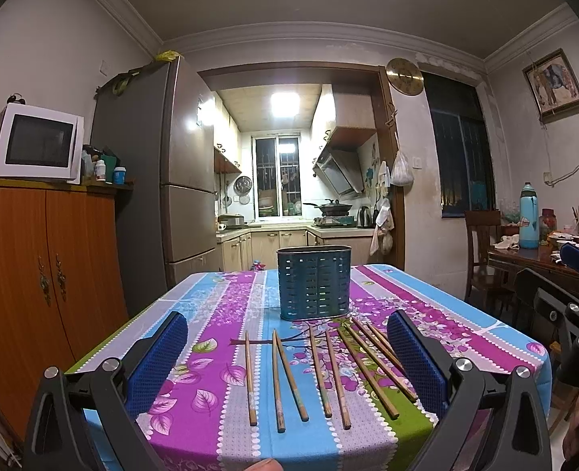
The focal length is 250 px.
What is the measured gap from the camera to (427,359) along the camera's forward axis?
0.073 metres

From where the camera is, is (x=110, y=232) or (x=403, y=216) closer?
(x=110, y=232)

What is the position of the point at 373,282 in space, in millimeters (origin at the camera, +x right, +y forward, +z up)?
(256, 711, -141)

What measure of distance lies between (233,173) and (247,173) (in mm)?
218

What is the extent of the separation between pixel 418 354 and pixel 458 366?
19 millimetres

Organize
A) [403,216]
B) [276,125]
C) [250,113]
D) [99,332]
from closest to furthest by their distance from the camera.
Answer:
1. [99,332]
2. [403,216]
3. [250,113]
4. [276,125]

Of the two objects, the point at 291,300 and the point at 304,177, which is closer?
the point at 291,300

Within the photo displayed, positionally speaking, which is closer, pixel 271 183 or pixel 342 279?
pixel 342 279

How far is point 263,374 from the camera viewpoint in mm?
300

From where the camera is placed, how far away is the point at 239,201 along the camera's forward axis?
3787mm

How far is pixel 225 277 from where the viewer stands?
845 mm

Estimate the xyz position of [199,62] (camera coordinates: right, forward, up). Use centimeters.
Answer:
(-72.4, 156.4, 141.6)

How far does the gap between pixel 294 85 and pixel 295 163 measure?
1.665 metres

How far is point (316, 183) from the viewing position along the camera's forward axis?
3795 mm

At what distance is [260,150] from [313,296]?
3741 millimetres

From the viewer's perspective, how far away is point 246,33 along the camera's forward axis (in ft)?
4.932

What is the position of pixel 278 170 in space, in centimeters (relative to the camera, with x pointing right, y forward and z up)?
(-18.3, 391.0, 104.4)

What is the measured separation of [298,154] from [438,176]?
261.7cm

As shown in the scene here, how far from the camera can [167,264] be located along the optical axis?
3.285 feet

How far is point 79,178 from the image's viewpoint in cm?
68.9

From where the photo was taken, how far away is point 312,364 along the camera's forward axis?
0.321m

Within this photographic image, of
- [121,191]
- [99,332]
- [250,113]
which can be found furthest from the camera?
[250,113]

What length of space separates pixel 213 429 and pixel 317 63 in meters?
2.076
